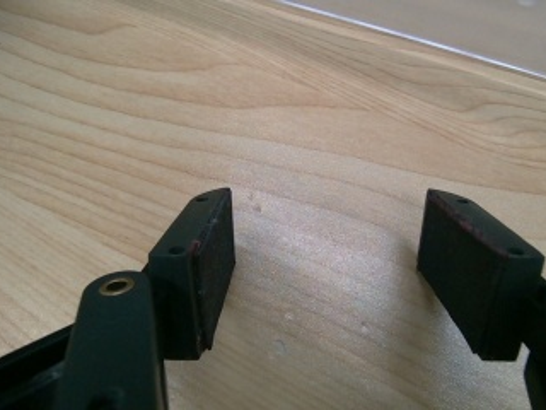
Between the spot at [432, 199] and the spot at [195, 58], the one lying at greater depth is the spot at [195, 58].
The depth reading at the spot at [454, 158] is twelve centimetres.
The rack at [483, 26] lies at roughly thirteen centimetres from the camera.
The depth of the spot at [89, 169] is thirteen centimetres.
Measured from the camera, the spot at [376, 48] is fifteen centimetres away.
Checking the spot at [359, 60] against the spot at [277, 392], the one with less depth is the spot at [277, 392].
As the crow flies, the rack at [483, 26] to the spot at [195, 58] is eleven centimetres.
